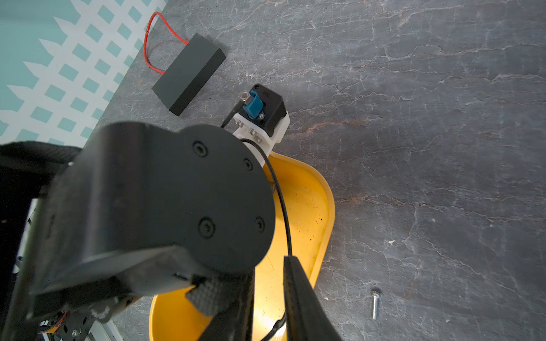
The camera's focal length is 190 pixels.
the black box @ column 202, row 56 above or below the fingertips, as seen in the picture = Above.
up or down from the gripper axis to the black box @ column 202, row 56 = Up.
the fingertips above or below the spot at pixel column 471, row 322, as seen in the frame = Above.
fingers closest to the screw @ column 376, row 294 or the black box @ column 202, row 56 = The screw.
